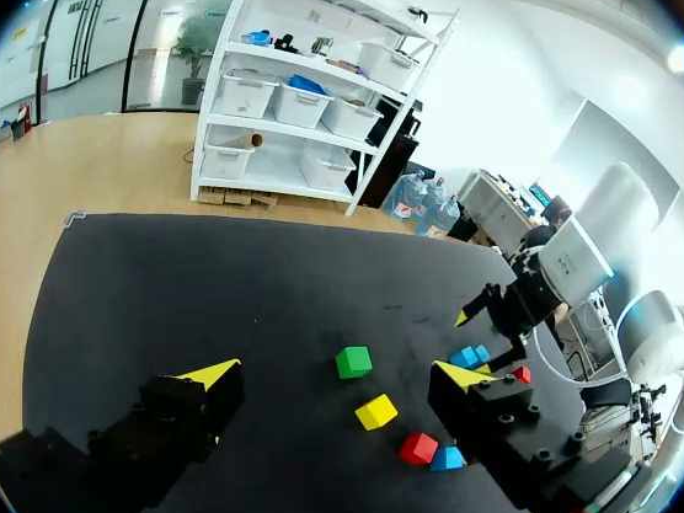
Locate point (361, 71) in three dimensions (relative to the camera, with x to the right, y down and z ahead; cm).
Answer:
(11.5, -105.7, 120.6)

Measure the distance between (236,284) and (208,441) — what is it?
0.272m

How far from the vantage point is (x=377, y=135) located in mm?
1664

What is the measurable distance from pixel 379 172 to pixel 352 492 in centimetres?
192.1

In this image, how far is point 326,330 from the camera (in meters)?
0.328

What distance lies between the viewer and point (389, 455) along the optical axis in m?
0.233

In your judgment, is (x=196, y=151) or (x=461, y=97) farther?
(x=461, y=97)

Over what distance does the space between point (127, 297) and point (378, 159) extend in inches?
65.04

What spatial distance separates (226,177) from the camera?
138.7 cm

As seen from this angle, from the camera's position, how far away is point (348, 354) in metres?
0.283

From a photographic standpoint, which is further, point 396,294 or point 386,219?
point 386,219

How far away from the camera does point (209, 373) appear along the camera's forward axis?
84 millimetres

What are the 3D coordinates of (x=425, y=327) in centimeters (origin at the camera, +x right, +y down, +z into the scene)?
(14.0, 11.8, 40.7)

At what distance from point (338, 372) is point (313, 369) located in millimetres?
32

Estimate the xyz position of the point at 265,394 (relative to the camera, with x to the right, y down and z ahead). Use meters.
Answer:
(-0.081, 0.145, 0.237)

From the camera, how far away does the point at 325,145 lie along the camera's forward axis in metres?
1.710

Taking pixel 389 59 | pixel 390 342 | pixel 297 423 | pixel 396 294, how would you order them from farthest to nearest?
1. pixel 389 59
2. pixel 396 294
3. pixel 390 342
4. pixel 297 423

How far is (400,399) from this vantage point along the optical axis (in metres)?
0.295

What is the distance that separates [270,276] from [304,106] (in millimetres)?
1212

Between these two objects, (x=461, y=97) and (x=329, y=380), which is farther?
(x=461, y=97)

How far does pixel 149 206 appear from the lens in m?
1.206

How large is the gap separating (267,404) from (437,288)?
39.2 centimetres

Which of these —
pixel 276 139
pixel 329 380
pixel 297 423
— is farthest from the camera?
pixel 276 139
